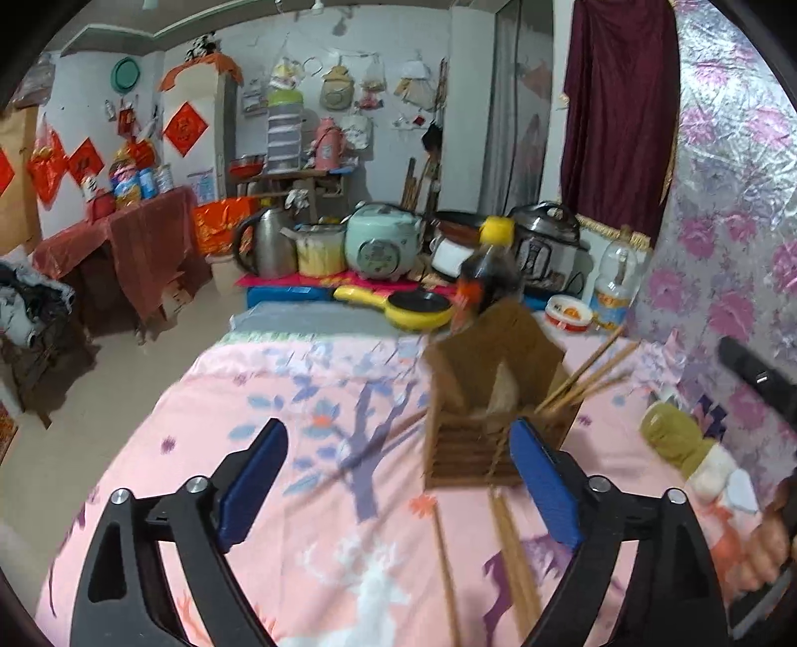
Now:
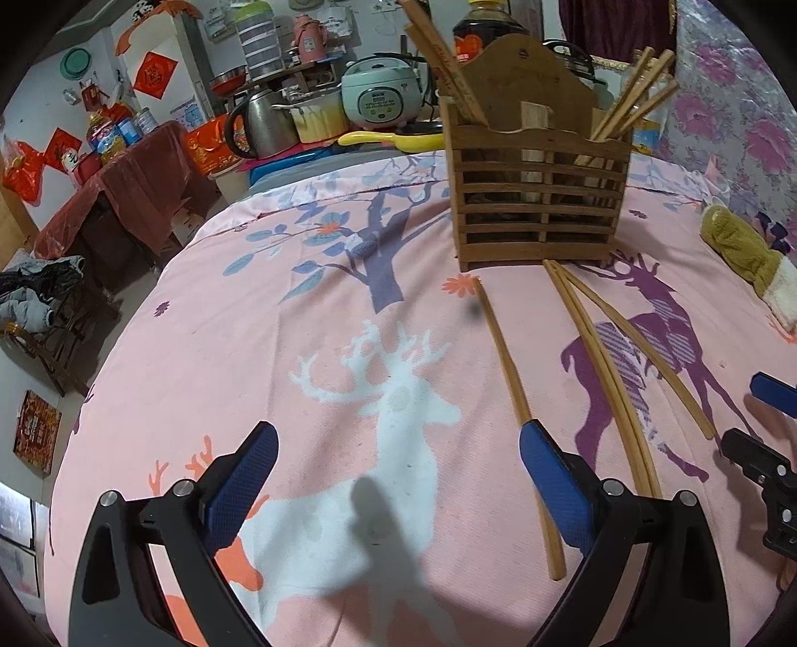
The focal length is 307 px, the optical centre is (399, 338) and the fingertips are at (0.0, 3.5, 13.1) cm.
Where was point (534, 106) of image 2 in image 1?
[505, 380]
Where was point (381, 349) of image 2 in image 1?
[362, 552]
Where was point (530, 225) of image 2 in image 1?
[485, 459]
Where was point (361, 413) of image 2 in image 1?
[347, 591]
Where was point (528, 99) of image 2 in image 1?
[504, 361]
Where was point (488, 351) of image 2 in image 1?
[434, 559]
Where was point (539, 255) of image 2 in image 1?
[487, 480]
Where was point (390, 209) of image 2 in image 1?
[375, 411]
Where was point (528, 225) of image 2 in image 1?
[483, 458]
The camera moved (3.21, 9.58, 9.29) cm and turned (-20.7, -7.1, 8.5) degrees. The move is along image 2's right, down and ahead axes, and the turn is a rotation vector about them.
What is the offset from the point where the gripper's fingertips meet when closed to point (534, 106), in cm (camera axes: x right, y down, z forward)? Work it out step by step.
Match in image 1: (505, 380)
Lens distortion: too large to triangulate
Estimated depth ≈ 16.1 cm
Right of the camera ≈ 9.9 cm
Down from the camera ≈ -17.2 cm
Offset = (right, down, depth) - fingertips = (9.9, -17.2, 16.1) - (0.0, 3.5, 13.1) = (9.9, -20.7, 3.0) cm
Between the fingers? no
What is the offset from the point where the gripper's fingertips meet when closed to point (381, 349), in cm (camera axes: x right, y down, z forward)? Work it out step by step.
Match in image 1: (362, 552)
Lens distortion: too large to triangulate
Estimated depth ≈ 19.6 cm
Right of the camera = (x - centre x) × depth / focal length = (381 - 399) × 19.6 / 307 = -1.1 cm
Down from the camera = (y - centre y) × depth / focal length = (349 - 338) × 19.6 / 307 = 0.7 cm
Offset = (right, down, depth) - fingertips = (-1.1, 0.7, 19.6) - (0.0, 3.5, 13.1) = (-1.1, -2.8, 6.5) cm
Between the fingers? no
